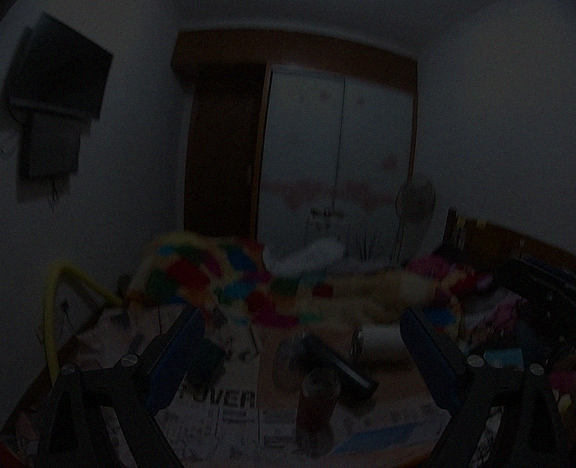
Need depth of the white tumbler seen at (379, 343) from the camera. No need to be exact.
About 18 in
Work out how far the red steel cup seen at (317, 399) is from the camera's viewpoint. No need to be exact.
About 12 in
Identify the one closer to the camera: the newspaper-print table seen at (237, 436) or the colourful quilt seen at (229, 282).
The newspaper-print table
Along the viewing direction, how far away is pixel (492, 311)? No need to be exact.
About 35 in
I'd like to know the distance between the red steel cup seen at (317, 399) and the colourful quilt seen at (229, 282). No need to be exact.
About 31 in
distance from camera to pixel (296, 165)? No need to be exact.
About 88 in
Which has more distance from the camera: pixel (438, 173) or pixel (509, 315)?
Pixel (438, 173)
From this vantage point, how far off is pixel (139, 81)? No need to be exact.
About 57 in
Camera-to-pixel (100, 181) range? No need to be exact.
About 50 in
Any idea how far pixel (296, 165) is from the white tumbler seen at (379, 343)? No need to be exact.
About 78 in
